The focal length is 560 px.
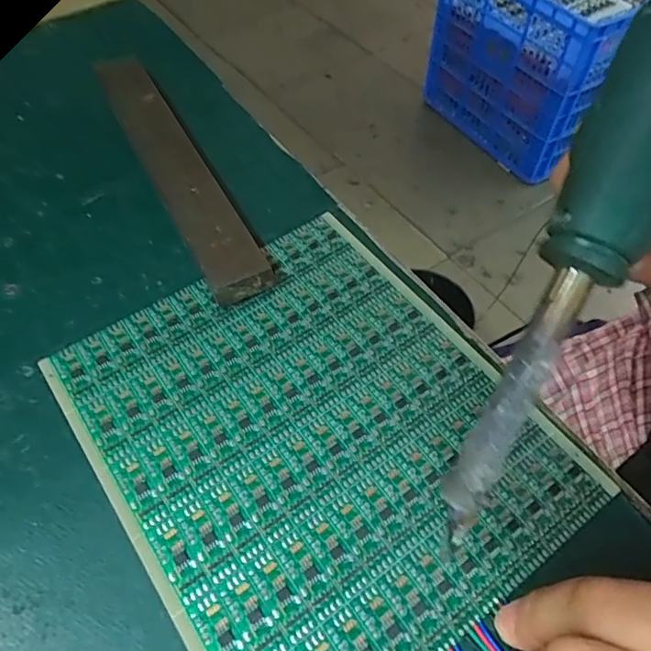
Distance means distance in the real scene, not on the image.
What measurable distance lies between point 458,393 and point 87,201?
226 millimetres

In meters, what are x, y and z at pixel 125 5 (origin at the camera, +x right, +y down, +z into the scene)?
(-0.147, -0.235, 0.412)

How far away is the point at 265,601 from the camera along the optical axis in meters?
0.200

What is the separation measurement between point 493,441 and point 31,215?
267 millimetres

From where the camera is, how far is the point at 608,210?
0.165 meters

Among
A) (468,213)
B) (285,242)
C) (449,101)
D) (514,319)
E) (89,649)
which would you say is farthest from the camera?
(449,101)

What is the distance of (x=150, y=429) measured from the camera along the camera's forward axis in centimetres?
23.6

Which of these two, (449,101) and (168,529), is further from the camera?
(449,101)

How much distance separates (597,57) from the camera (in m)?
1.273

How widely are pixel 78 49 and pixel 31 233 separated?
0.510 ft

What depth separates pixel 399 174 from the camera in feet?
5.299

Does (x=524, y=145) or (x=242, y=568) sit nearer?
(x=242, y=568)

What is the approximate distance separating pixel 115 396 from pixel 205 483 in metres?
0.058

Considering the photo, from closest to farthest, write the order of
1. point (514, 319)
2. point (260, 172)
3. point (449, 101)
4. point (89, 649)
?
point (89, 649) → point (260, 172) → point (514, 319) → point (449, 101)

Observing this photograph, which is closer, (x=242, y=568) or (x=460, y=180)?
(x=242, y=568)

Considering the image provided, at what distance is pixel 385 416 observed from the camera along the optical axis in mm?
241

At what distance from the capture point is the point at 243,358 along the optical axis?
25.7cm

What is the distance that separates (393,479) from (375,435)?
0.064ft

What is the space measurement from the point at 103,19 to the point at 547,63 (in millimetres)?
1253

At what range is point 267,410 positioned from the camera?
0.242 meters

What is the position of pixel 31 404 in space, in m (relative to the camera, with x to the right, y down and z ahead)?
(-0.127, 0.034, 0.242)

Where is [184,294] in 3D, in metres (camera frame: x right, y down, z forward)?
(-0.069, -0.015, 0.276)

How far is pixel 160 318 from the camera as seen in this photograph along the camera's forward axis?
268mm
